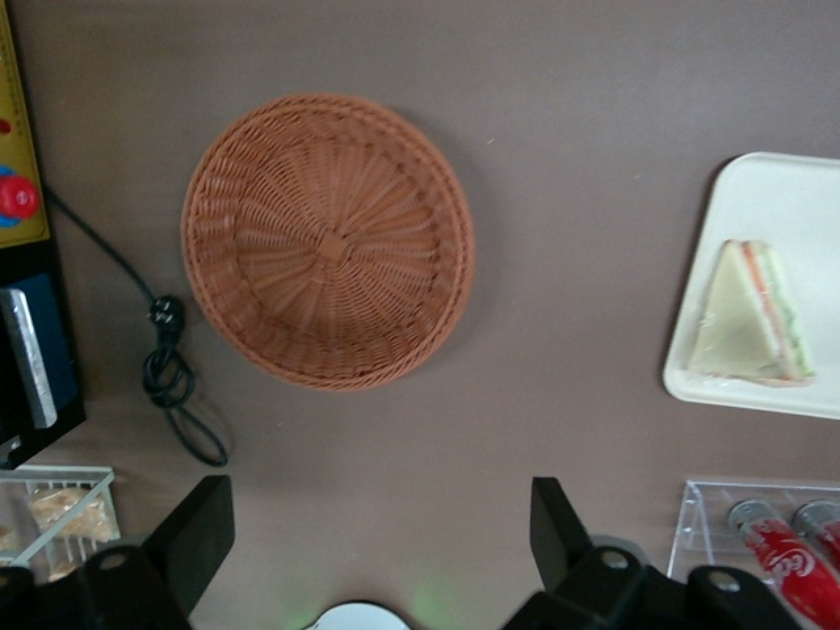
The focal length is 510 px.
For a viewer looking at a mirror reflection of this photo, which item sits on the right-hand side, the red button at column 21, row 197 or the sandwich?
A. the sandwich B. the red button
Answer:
B
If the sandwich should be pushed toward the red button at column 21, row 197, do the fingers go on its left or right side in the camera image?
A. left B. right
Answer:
B
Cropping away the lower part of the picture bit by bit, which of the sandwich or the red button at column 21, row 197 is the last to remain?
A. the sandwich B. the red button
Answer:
B
